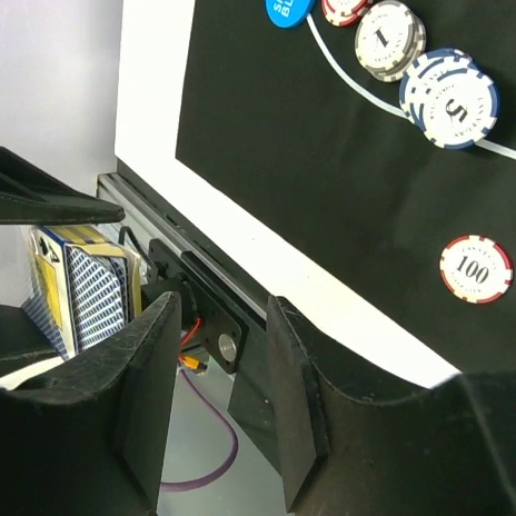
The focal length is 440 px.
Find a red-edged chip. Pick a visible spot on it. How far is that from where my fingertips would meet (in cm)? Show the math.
Where the fingertips would meet: pixel (223, 302), depth ≈ 14.9 cm
Red-edged chip: pixel (475, 266), depth ≈ 24.9 cm
Forward = object depth - fingertip depth = 24.9 - 14.9 = 10.0 cm
Right of the fingertips ≈ 14.2 cm
Down from the fingertips ≈ -0.8 cm
Distance = √(forward² + right² + down²) = √(10.0² + 14.2² + (-0.8)²) = 17.4 cm
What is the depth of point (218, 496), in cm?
55.4
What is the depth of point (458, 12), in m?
0.24
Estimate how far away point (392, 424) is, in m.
0.05
